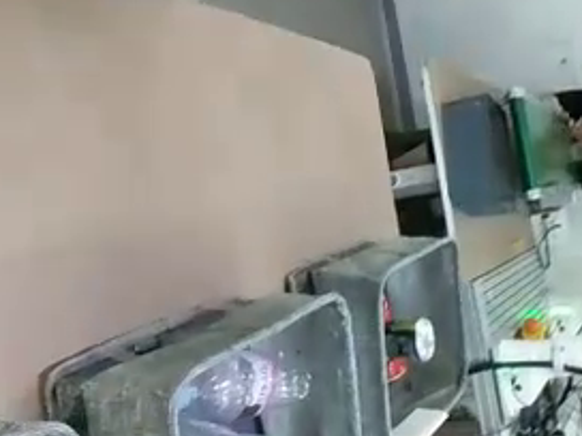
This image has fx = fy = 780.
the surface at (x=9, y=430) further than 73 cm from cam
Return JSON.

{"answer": false}

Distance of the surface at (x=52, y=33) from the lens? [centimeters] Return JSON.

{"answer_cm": 58.3}

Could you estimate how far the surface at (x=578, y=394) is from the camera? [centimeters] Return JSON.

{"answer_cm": 267.5}

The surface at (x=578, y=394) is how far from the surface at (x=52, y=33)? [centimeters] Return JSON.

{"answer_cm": 256.1}

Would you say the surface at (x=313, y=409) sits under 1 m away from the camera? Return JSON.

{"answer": true}

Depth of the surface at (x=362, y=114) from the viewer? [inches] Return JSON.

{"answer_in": 42.9}

